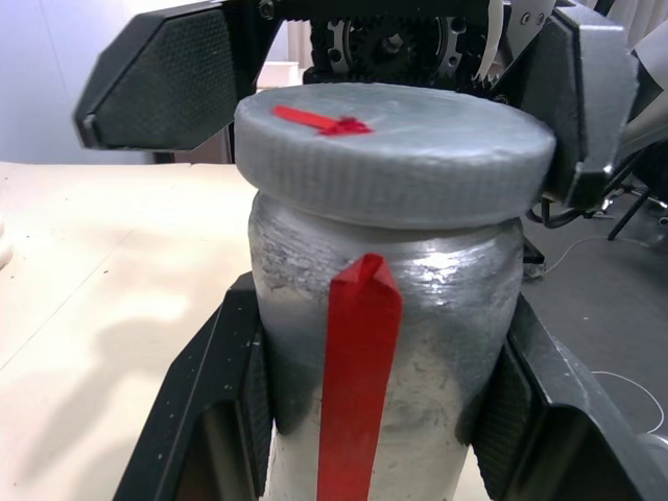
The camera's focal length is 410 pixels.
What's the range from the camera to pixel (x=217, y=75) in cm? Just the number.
9.0
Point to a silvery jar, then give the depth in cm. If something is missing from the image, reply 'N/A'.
(x=418, y=346), 5.8 cm
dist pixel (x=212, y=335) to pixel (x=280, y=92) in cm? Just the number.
4.2
